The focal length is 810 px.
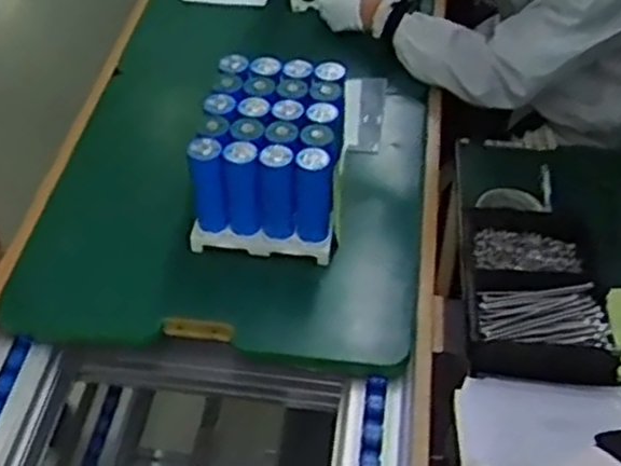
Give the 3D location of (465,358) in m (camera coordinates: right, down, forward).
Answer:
(0.177, 0.144, 0.935)

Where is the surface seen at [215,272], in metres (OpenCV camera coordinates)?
(-0.121, 0.050, 1.033)

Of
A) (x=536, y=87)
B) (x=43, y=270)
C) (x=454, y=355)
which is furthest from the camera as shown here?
(x=536, y=87)

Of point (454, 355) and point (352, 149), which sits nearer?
point (454, 355)

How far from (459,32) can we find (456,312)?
471 millimetres

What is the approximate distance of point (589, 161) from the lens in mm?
1222

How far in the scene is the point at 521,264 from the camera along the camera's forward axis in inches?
40.81

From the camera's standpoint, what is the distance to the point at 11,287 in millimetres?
1001

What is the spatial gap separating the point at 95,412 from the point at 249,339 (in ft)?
1.655

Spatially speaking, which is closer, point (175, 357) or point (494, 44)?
point (175, 357)

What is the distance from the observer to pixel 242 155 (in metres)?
0.956

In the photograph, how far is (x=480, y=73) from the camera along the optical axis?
1220 millimetres

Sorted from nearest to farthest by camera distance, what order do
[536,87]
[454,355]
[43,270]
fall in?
[454,355] < [43,270] < [536,87]

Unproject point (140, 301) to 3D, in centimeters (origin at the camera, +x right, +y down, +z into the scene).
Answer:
(-21.2, 8.5, 101.5)

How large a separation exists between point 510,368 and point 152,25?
3.111 ft

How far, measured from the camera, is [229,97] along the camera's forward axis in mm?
1033

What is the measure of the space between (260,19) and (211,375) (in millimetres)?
676

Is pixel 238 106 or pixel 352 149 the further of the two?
pixel 352 149

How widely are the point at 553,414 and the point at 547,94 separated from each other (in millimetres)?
584

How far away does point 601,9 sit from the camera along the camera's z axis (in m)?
1.054

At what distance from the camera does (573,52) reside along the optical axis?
1.098 metres

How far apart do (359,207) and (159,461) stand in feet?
1.979

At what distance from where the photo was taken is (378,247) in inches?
41.07
